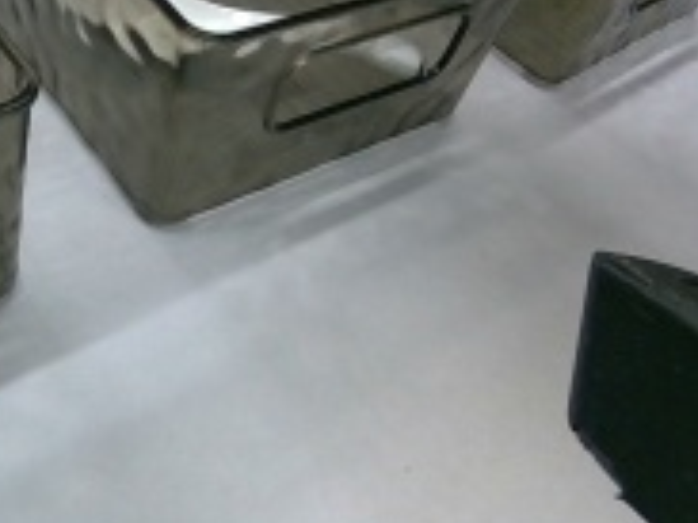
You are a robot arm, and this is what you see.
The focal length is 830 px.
Query: In the actual world, point column 303, row 101 is how far from point column 24, row 66?
Result: 11.3 cm
Query: i need the depth for point column 246, row 108
Result: 23.8 cm
Query: Checking: how far is point column 24, row 66 from my camera right now?
Result: 17.6 cm
Query: i need the depth for point column 62, row 452
Result: 20.4 cm
Query: Compared with point column 303, row 101, is point column 692, row 334 farther from the camera?
Result: No
Query: how far away is point column 486, row 349 from the camera in this shot
Result: 27.4 cm
Query: How far back from the lens is point column 123, row 253?
Result: 24.9 cm
